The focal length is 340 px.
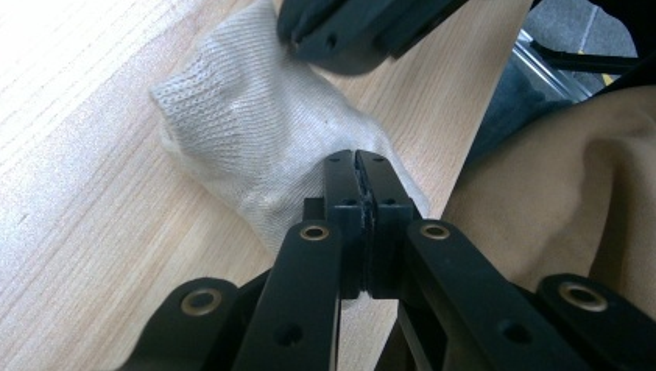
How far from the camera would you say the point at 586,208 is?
6.81 inches

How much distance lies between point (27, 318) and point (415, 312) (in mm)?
105

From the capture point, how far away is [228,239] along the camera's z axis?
0.373 ft

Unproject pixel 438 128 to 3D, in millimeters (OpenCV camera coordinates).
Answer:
(48, -25, 148)

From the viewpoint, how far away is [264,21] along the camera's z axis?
0.082m

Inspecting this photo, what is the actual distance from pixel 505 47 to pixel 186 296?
0.593 ft

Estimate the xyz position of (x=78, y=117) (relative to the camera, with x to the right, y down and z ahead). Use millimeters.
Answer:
(-77, -21, 104)

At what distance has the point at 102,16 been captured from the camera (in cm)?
11.0

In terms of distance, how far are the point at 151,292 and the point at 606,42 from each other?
139.5 cm

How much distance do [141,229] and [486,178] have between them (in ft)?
0.549

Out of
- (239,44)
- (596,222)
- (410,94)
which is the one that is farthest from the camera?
(596,222)

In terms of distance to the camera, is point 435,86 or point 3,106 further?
point 435,86

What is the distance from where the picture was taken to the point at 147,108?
0.111m

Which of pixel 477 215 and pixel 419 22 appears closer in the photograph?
pixel 419 22

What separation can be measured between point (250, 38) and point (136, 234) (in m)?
0.070

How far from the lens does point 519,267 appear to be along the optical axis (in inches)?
6.69

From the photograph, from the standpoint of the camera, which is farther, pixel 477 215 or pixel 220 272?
pixel 477 215

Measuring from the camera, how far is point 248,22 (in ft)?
0.255

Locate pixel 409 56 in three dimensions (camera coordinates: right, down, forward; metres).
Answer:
(0.035, -0.056, 0.148)

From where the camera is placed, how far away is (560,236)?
0.560 feet

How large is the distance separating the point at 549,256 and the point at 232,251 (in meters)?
0.155

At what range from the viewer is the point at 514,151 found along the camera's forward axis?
0.190 metres

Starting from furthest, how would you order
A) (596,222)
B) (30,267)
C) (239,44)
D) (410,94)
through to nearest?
(596,222) → (410,94) → (30,267) → (239,44)
